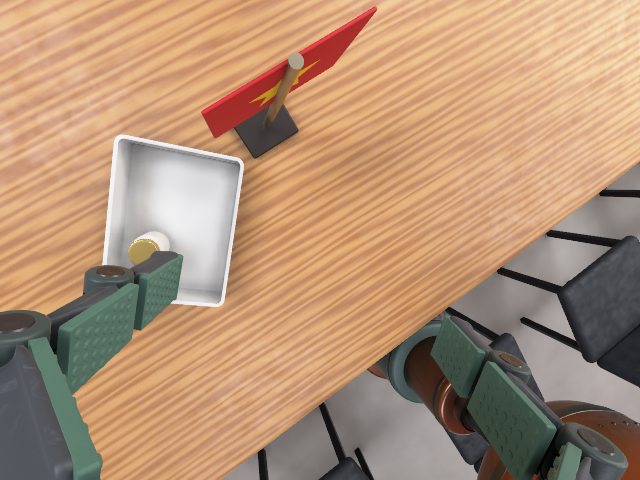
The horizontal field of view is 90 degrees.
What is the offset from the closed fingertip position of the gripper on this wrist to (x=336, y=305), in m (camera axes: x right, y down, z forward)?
(0.046, 0.133, 0.648)

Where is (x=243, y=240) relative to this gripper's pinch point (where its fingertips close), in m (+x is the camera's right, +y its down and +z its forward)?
(-0.172, -0.034, 0.564)

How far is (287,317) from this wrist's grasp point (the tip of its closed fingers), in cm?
64.5

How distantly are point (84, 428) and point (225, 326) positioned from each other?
2.411 ft

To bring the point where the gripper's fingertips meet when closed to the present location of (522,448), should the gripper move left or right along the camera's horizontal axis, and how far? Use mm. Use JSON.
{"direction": "right", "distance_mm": 70}

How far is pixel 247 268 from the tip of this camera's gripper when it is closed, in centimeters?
60.1

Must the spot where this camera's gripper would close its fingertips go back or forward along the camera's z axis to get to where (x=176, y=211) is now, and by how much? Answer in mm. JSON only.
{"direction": "forward", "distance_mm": 515}

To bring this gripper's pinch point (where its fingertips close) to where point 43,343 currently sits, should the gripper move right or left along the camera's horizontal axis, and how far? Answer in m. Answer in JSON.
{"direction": "left", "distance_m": 0.065}

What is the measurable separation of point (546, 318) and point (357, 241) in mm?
1940

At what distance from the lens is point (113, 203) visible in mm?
587

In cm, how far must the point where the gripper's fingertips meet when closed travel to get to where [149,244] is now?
53.4

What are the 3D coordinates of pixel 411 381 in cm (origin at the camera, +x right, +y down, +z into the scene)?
(28.8, 44.5, 99.9)

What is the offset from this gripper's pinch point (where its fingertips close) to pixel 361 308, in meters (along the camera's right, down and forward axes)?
(0.113, 0.145, 0.667)

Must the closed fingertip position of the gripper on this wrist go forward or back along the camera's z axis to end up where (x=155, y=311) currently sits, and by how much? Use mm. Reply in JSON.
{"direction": "back", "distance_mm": 27}

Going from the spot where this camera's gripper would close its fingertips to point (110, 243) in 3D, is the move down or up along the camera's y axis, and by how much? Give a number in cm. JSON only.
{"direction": "up", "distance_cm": 2.8}

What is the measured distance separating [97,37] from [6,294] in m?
0.534

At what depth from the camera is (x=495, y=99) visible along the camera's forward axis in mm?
829

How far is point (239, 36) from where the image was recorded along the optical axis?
0.659 meters

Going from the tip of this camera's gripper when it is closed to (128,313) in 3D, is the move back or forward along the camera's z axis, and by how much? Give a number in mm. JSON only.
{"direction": "back", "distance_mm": 51}

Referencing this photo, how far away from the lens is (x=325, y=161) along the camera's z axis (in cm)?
74.6
